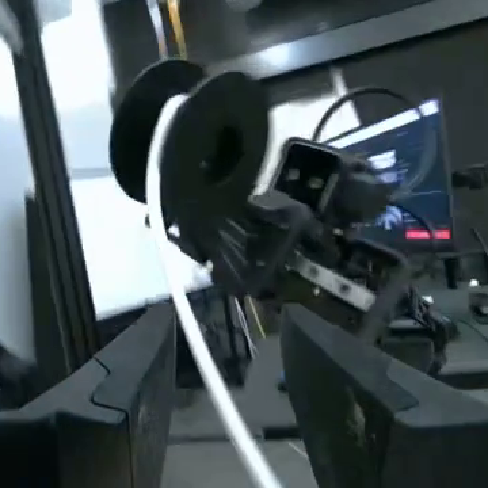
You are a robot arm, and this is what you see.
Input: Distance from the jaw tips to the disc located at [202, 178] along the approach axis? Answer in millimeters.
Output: 125
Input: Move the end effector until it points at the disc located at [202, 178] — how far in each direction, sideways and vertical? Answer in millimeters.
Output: left by 4, then up by 9
